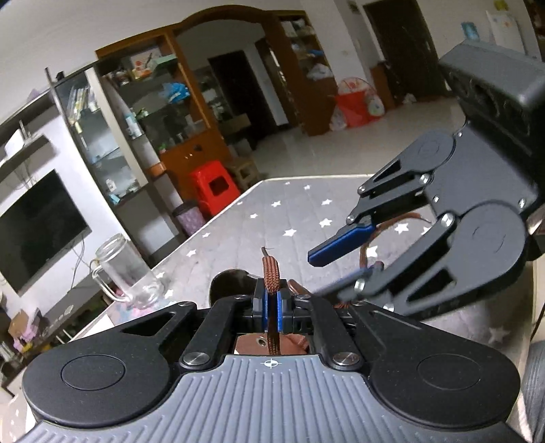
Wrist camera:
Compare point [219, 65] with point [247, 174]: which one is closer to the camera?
Point [247, 174].
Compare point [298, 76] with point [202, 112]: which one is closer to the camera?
Point [202, 112].
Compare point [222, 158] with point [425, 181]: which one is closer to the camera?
Point [425, 181].
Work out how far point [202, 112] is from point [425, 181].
272 cm.
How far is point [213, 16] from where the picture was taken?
229 cm.
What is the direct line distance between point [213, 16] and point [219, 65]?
198 cm.
